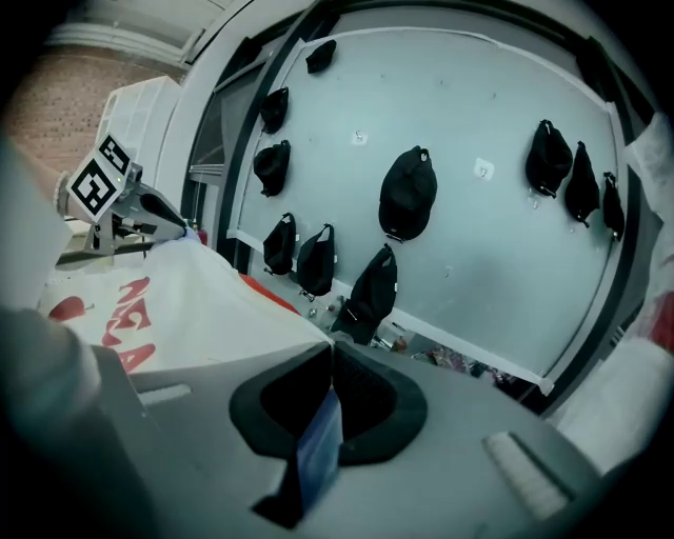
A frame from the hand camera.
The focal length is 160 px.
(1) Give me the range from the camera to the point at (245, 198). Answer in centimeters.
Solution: 74.8 cm.
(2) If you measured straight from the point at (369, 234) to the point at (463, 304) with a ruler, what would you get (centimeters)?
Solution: ~35.7 cm
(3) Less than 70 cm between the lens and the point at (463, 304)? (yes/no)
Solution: Yes.
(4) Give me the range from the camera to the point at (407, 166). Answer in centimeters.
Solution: 31.2 cm, roughly.
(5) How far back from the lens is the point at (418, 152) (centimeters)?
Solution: About 32.2 cm.
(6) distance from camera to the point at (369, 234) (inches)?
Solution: Looks like 19.1 in.
